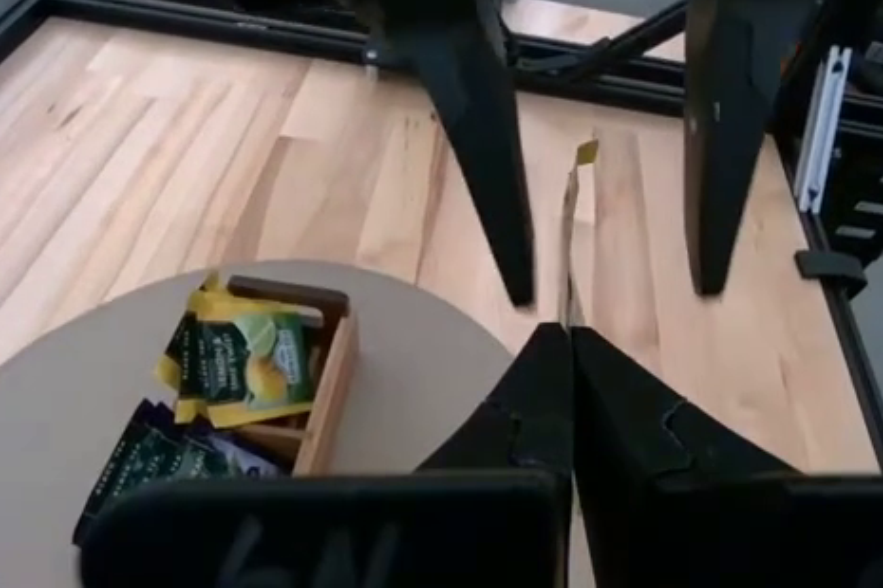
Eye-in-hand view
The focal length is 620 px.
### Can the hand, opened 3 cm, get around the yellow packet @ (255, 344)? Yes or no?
no

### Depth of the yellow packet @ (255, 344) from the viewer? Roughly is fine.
0.33 m

